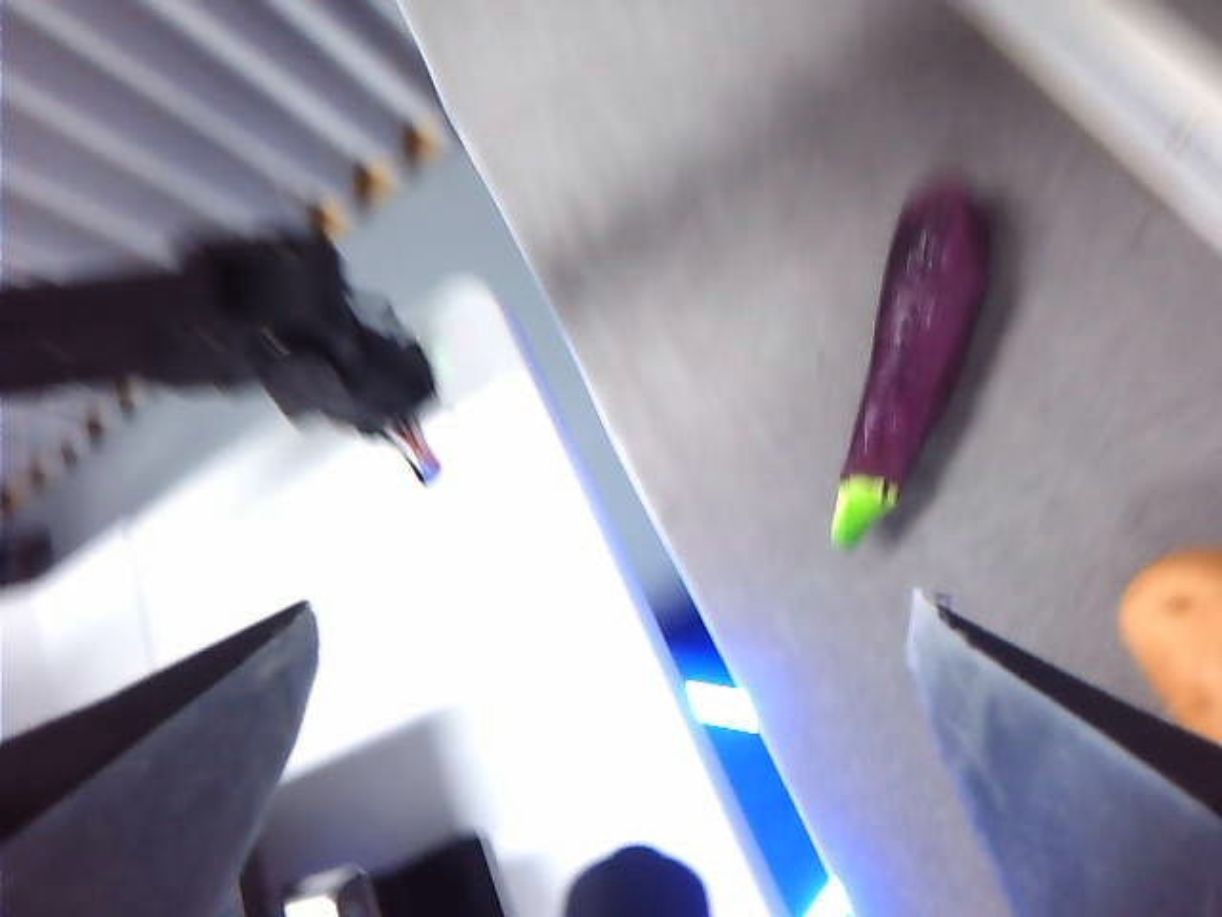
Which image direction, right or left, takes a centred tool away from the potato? left
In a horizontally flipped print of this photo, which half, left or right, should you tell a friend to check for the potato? left
